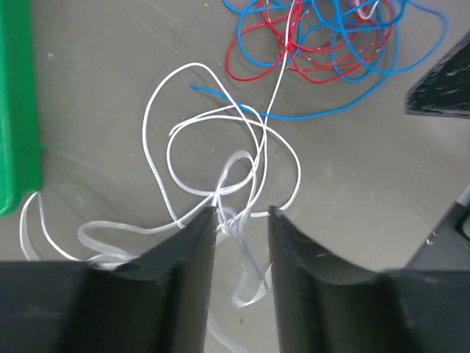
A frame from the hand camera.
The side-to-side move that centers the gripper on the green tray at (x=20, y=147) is 15.9 cm to the left.
